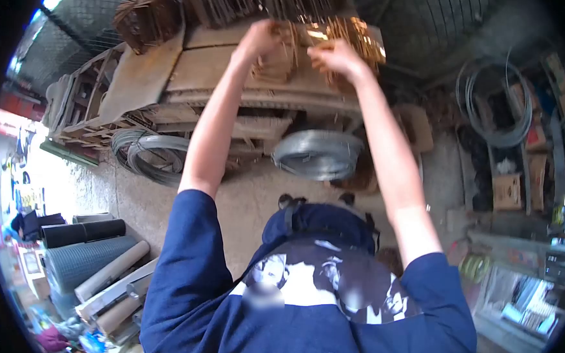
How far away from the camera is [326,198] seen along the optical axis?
1.511 meters

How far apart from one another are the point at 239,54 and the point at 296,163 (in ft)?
2.259

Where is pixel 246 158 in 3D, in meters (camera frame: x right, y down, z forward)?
(-0.272, -0.135, 1.499)

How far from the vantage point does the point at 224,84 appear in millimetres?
292

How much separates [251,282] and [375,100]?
314 millimetres

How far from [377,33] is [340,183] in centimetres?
109.6

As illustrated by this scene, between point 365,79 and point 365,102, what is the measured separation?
0.132ft

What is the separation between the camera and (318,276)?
0.664 ft

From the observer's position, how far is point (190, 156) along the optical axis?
0.921 feet

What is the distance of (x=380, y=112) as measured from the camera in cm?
27.5

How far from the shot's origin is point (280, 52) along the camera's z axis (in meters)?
0.458

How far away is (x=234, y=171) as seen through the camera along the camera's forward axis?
151.2cm

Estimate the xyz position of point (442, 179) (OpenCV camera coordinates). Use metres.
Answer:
(1.572, 0.032, 1.490)

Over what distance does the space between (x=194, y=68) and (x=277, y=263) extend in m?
0.577

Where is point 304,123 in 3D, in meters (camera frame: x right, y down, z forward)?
(0.089, -0.218, 0.796)

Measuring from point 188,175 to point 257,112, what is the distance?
0.609m

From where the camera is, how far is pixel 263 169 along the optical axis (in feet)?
4.934

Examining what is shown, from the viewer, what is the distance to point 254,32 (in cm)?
29.6
